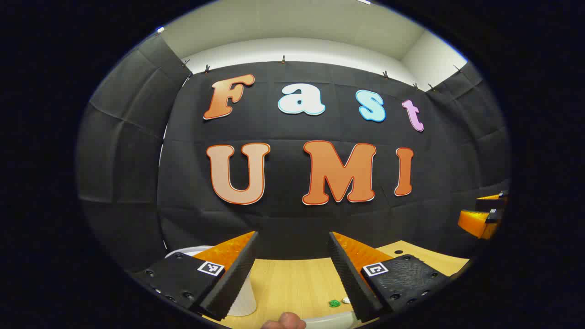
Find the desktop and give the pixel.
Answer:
(292, 283)

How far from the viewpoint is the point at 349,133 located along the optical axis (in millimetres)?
537

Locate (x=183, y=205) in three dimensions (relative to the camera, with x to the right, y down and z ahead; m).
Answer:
(-0.455, 0.182, 0.478)

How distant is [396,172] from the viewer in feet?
1.777

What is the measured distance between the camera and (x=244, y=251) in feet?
0.298

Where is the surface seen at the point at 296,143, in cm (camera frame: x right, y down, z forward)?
(2.0, -10.0, 52.2)

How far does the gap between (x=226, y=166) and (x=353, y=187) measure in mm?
487

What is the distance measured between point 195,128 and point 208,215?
1.368 ft

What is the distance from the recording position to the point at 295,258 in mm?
503

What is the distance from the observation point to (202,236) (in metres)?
0.476

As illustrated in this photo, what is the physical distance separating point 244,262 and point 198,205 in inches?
21.06

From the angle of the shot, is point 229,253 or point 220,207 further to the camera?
point 220,207

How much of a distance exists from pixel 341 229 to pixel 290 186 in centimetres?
29.0

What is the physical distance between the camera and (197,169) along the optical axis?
1.626 feet

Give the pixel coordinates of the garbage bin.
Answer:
(243, 294)

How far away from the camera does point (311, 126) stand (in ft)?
1.740

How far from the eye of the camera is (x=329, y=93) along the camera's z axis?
543 mm

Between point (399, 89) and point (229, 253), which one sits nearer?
point (229, 253)
